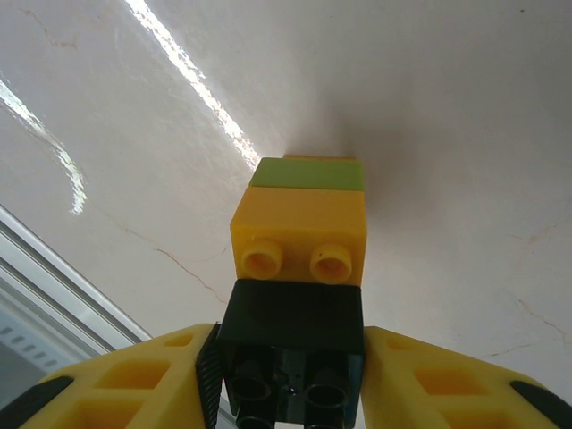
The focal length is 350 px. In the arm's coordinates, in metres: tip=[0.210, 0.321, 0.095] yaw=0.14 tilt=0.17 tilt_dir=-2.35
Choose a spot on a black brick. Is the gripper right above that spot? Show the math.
Black brick: at (291, 315)
Spot straight below the gripper: (289, 340)
Offset right in the image ≈ 0.001 m
Offset up in the image ≈ 0.015 m
Image right, in the arm's axes = (cos(yaw), sin(yaw)) = (cos(0.14), sin(0.14)) = (0.990, 0.140)
Image up, in the arm's axes = (-sin(yaw), cos(yaw)) = (-0.140, 0.990)
Move = offset right · image right + offset up · image up = 0.001 · (0.990, 0.140) + 0.015 · (-0.140, 0.990) = (-0.001, 0.015) m
Target = tip + move = (0.210, 0.321) + (-0.001, 0.015) = (0.209, 0.336) m
Distance to move = √((-0.001)² + 0.015²) = 0.015 m
Lined up (within 0.02 m)? 0.015 < 0.02, so yes
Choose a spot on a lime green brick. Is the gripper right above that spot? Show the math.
Lime green brick: at (308, 173)
Spot straight below the gripper: (289, 340)
Offset right in the image ≈ 0.001 m
Offset up in the image ≈ 0.031 m
Image right, in the arm's axes = (cos(yaw), sin(yaw)) = (cos(0.14), sin(0.14)) = (0.990, 0.140)
Image up, in the arm's axes = (-sin(yaw), cos(yaw)) = (-0.140, 0.990)
Move = offset right · image right + offset up · image up = 0.001 · (0.990, 0.140) + 0.031 · (-0.140, 0.990) = (-0.003, 0.031) m
Target = tip + move = (0.210, 0.321) + (-0.003, 0.031) = (0.207, 0.352) m
Distance to move = √((-0.003)² + 0.031²) = 0.031 m
Lined up (within 0.02 m)? 0.031 ≥ 0.02, so no
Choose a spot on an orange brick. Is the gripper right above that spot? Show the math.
Orange brick: at (300, 228)
Spot straight below the gripper: (289, 340)
Offset right in the image ≈ 0.001 m
Offset up in the image ≈ 0.031 m
Image right, in the arm's axes = (cos(yaw), sin(yaw)) = (cos(0.14), sin(0.14)) = (0.990, 0.140)
Image up, in the arm's axes = (-sin(yaw), cos(yaw)) = (-0.140, 0.990)
Move = offset right · image right + offset up · image up = 0.001 · (0.990, 0.140) + 0.031 · (-0.140, 0.990) = (-0.003, 0.031) m
Target = tip + move = (0.210, 0.321) + (-0.003, 0.031) = (0.207, 0.352) m
Distance to move = √((-0.003)² + 0.031²) = 0.031 m
Lined up (within 0.02 m)? 0.031 ≥ 0.02, so no
